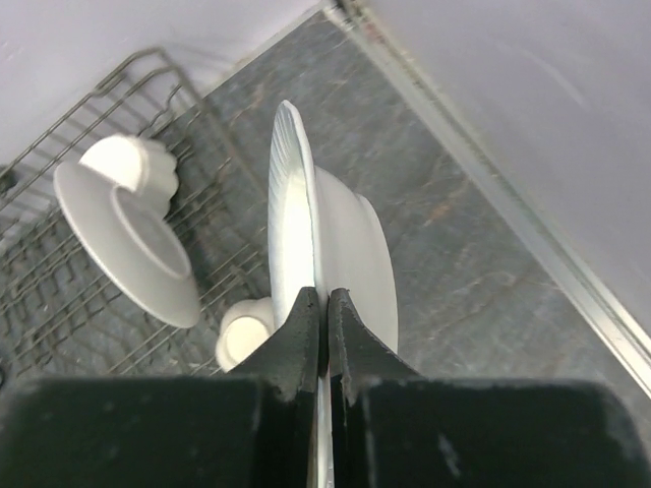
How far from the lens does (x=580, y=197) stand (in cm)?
37.5

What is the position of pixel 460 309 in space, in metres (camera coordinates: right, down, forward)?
(0.134, 0.065, 0.436)

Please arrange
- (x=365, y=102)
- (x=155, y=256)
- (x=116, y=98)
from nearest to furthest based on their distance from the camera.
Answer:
(x=155, y=256) < (x=365, y=102) < (x=116, y=98)

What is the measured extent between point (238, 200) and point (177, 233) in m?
0.09

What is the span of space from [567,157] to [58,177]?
0.42 metres

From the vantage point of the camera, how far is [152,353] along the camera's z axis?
20.81 inches

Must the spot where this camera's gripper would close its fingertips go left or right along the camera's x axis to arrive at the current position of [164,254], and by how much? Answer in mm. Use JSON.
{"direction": "left", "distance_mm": 156}

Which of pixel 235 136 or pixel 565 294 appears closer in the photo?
pixel 565 294

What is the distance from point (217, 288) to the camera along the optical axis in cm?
52.2

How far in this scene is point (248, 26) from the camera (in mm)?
583

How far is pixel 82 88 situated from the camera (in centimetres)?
54.2

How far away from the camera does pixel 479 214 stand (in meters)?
0.45

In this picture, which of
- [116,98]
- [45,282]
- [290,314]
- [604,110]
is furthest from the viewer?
[45,282]

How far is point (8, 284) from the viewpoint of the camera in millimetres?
629

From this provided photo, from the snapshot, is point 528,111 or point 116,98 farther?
point 116,98

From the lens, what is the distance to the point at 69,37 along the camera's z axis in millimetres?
486

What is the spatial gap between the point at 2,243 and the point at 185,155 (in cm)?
31.1

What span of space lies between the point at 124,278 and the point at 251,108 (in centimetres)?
30.7

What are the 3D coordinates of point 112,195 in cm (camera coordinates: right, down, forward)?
(-19.4, -4.4, 40.2)

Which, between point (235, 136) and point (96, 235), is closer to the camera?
point (96, 235)

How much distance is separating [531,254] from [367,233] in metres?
0.32

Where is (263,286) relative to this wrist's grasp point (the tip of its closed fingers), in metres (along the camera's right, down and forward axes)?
(-0.070, 0.031, 0.354)

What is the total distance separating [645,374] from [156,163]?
558mm

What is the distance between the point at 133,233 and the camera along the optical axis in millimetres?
390

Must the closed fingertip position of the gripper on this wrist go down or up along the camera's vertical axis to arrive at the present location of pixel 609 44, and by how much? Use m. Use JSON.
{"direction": "up", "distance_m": 0.126}

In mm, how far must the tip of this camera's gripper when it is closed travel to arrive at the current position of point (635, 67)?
213

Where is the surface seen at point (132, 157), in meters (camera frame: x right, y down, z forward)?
(-0.235, -0.106, 0.537)
